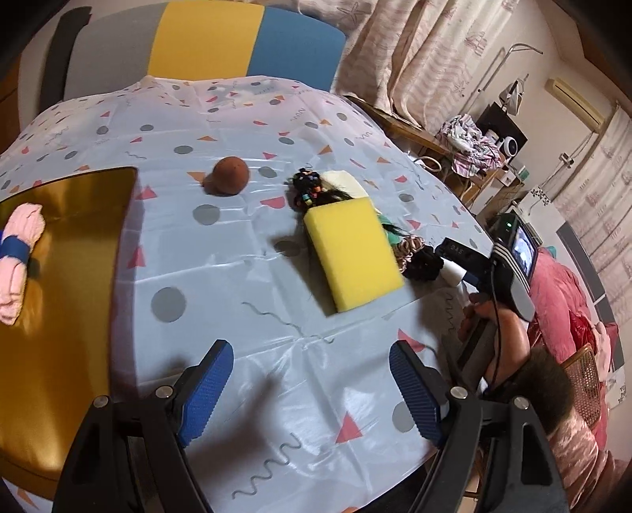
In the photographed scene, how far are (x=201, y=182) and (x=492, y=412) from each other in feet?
1.119

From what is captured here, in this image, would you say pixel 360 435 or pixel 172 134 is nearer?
pixel 360 435

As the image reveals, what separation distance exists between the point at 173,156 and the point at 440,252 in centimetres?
40.7

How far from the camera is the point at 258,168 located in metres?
0.333

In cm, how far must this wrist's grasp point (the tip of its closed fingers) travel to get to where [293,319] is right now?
8.3

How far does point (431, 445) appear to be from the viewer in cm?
17.8

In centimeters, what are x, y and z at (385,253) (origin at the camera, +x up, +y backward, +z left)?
(2.2, -23.2, -7.5)

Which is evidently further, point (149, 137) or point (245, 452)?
point (149, 137)

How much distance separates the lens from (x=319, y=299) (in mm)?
235

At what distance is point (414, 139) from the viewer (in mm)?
920

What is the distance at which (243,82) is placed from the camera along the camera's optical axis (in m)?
0.583

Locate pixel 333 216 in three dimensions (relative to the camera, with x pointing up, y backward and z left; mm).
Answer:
(56, -226, -22)

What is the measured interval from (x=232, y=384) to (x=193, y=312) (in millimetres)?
66

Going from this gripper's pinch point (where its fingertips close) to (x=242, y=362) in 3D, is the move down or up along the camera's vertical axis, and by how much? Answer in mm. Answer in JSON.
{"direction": "down", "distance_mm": 32}

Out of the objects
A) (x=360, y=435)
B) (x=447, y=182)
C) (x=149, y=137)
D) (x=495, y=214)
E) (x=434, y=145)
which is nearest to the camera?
(x=360, y=435)

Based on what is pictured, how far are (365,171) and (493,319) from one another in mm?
369

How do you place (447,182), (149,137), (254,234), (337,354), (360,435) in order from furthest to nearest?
(447,182) > (149,137) > (254,234) > (337,354) > (360,435)

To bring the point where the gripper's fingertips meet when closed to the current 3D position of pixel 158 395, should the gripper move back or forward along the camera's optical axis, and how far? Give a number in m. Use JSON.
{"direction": "back", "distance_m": 0.063}

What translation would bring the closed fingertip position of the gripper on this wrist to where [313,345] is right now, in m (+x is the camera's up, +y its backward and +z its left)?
(-0.026, -0.073, -0.003)

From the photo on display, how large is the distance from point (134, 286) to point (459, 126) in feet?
6.563

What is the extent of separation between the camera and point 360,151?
0.506 metres

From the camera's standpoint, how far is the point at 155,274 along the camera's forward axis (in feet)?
0.605

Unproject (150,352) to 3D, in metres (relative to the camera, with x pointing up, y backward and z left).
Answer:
(-0.058, -0.148, 0.121)

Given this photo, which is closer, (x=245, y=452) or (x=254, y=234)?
(x=245, y=452)

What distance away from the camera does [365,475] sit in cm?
14.6

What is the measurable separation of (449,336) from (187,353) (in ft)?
0.971

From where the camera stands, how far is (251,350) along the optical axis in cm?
18.1
